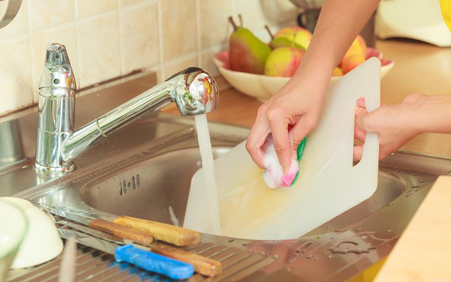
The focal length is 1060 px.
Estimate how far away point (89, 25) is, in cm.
143.9
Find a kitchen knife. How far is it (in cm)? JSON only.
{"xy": [160, 230], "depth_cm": 116.2}
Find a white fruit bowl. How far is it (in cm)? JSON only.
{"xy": [273, 83], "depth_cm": 153.7}
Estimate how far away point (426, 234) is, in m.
1.013
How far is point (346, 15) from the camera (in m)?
1.328
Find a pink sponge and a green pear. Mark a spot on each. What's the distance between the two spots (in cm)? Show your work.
Pink sponge: pixel (276, 169), depth ≈ 131.1 cm
Green pear: pixel (246, 50), depth ≈ 159.6 cm
Difference across the image ≈ 17.3 cm
Depth difference = 159.6 - 131.1 = 28.5 cm
Straight-line distance = √(difference across the image² + depth difference²) = √(17.3² + 28.5²) = 33.3 cm
